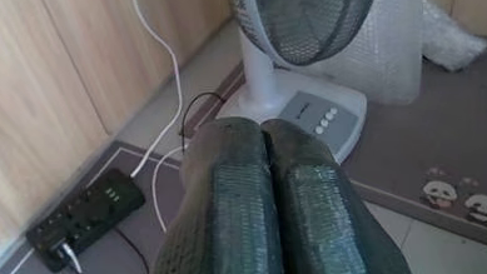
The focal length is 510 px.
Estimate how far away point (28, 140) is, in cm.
84.1
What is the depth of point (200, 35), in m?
1.17
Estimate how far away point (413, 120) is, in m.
0.92
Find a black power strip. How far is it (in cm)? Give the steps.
Location: (88, 214)
Endpoints: (38, 254), (132, 180)
Size in pixels = √((132 - 38)² + (254 - 180)²) = 120 px
Real size ≈ 19.4 cm
Distance = focal length · real size / size in pixels = 510 · 19.4 / 120 = 82.5 cm
